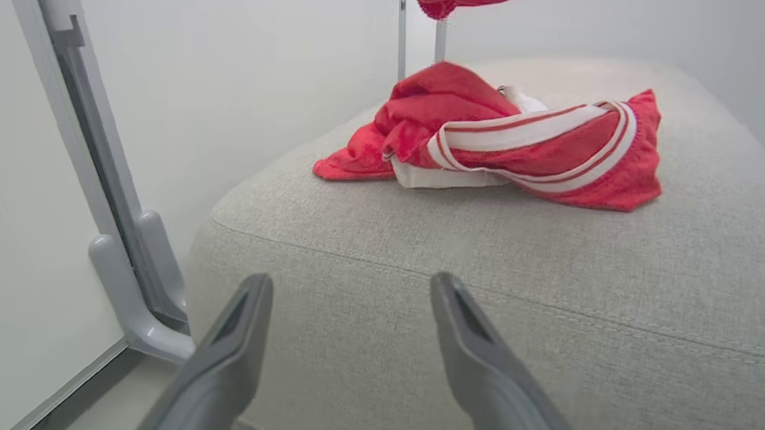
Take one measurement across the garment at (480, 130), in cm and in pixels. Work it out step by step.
True size ≈ 22.5 cm
Opposite edges: (375, 119), (656, 149)
Size in the image = √((656 − 375)² + (149 − 119)²) = 283 px
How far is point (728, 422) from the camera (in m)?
0.220
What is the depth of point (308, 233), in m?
0.346
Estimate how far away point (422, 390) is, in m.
0.304
